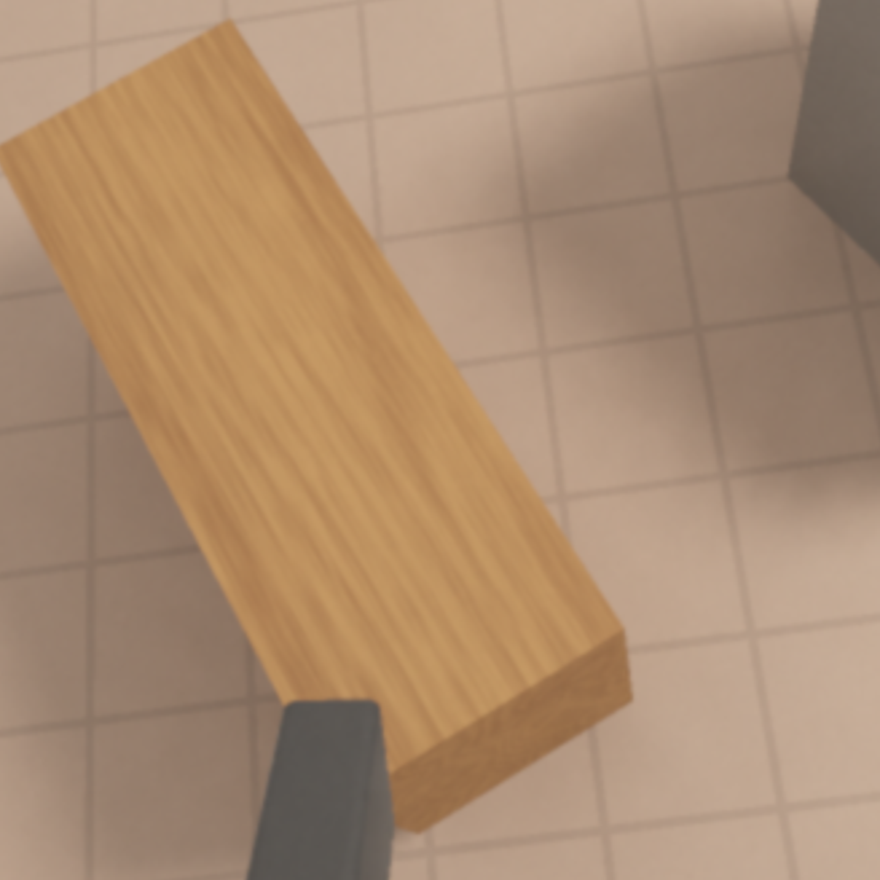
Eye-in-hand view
<question>Along the approach axis, how far is the block located at (317, 427) ahead of the jaws?</question>
<answer>5.4 cm.</answer>
<question>Sighting down the gripper, is the block located at (317, 427) within 2 cm of that line? Yes or no?</question>
<answer>No.</answer>
<question>What's the along-axis gap between the gripper tips and the spot at pixel (79, 543)?</question>
<answer>8.9 cm.</answer>
